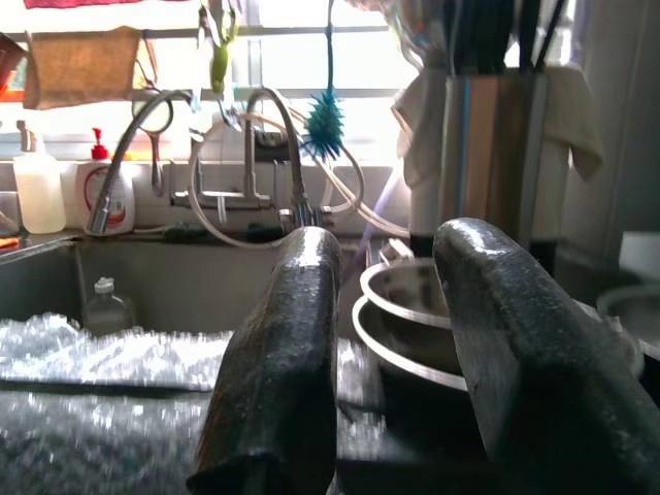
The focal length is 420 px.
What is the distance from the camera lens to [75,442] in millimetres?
212

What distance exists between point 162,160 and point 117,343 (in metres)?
0.565

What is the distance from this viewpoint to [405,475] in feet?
0.661

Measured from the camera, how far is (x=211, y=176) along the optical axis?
2.448 feet

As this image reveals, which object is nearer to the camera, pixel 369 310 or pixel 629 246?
pixel 369 310

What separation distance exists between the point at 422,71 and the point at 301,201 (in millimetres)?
252

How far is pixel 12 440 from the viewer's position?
0.214m

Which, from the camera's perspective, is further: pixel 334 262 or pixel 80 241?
pixel 80 241

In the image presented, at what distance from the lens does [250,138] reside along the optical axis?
0.691 m

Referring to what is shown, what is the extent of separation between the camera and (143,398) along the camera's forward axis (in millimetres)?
227

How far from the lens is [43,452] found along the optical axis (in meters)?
0.211

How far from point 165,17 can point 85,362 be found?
681mm

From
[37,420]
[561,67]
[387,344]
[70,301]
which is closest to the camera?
[37,420]

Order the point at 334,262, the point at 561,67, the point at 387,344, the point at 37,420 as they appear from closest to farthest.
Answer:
the point at 334,262 < the point at 37,420 < the point at 387,344 < the point at 561,67

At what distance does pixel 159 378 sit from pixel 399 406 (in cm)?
14.1

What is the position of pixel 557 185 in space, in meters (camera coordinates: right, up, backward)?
(0.311, 0.078, -0.550)

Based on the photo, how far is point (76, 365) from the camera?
0.252m

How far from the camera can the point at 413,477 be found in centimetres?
20.1

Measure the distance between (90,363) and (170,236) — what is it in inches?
19.23

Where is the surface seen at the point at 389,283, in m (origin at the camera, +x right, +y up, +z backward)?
(0.051, -0.034, -0.341)

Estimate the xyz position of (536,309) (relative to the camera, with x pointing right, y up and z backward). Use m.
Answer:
(0.031, -0.010, -0.060)

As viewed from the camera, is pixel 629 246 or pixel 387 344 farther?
pixel 629 246

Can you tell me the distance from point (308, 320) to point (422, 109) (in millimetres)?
545
